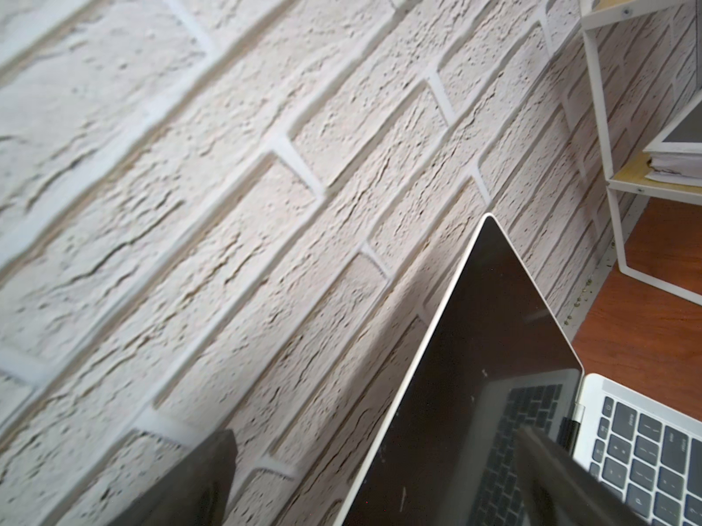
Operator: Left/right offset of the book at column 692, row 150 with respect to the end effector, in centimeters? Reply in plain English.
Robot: To be in line with the book at column 692, row 150, the fingertips should slide 29.4 centimeters to the right.
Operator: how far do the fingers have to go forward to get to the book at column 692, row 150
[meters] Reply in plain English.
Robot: The axial distance from the jaws to the book at column 692, row 150 is 0.230 meters.
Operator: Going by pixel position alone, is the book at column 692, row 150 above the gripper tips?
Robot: Yes.
